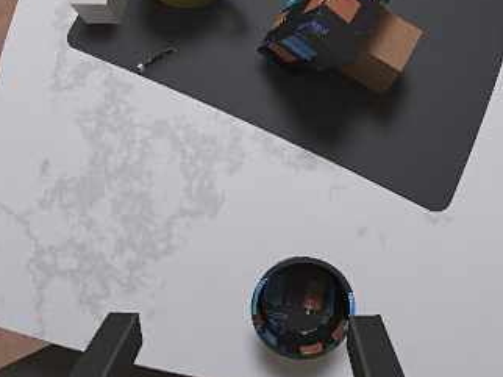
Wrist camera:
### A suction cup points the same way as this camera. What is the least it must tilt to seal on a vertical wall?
84 degrees.

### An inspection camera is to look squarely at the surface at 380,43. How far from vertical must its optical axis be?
0 degrees.

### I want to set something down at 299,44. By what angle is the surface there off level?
90 degrees.

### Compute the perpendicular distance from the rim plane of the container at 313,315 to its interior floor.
6.8 centimetres.

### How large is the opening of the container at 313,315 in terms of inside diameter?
7.3 centimetres.

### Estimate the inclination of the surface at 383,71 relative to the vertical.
1 degree.

